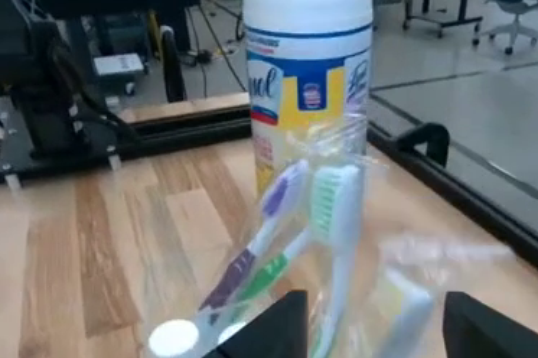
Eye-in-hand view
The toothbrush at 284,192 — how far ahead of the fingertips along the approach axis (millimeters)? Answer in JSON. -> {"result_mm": 99}
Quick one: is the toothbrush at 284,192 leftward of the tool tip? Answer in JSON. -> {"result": true}
